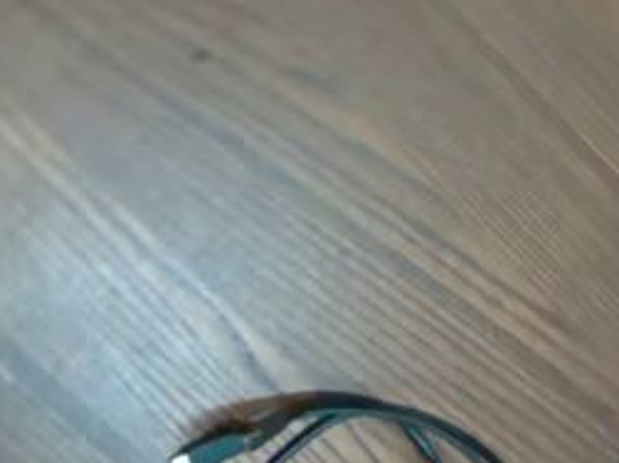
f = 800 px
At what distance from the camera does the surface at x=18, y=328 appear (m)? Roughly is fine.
about 0.32 m
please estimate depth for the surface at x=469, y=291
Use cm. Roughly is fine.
about 42 cm
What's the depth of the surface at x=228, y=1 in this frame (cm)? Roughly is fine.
about 38 cm
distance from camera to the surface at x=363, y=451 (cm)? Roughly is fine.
about 39 cm
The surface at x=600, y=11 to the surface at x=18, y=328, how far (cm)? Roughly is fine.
about 38 cm
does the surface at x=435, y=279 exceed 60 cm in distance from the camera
no
